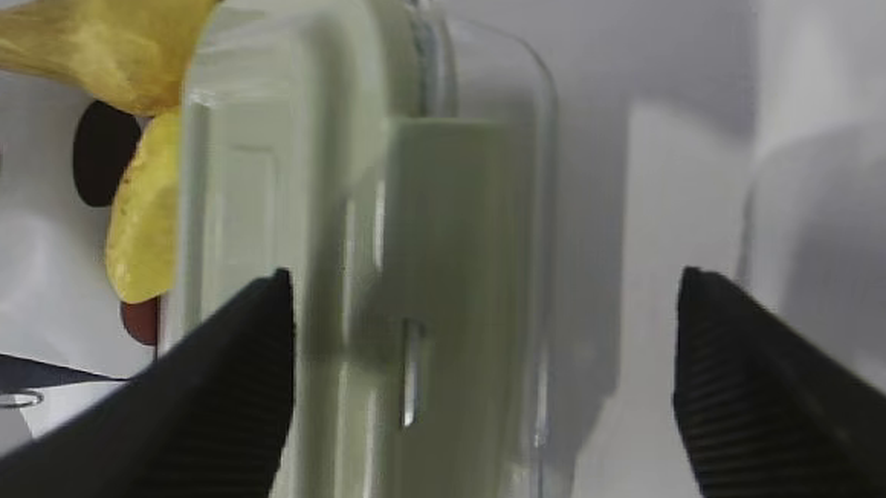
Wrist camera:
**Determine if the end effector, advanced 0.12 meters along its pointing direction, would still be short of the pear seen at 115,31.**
Yes

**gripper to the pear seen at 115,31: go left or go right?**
Left

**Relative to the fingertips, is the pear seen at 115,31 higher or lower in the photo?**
Higher

